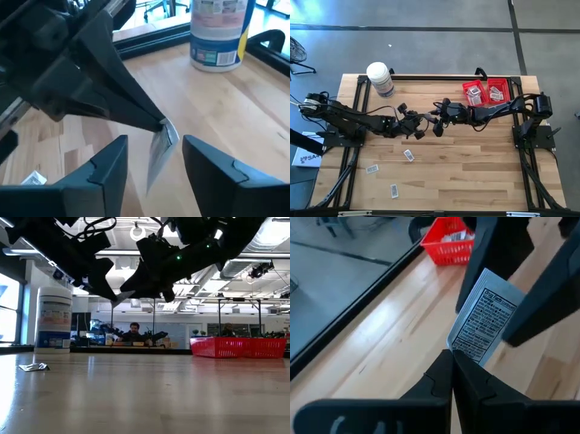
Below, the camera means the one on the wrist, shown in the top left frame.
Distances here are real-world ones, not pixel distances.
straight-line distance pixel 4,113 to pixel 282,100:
367 mm
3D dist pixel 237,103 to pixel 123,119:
259 mm
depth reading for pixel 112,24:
129 mm
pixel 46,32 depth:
108 mm
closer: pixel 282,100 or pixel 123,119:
pixel 123,119
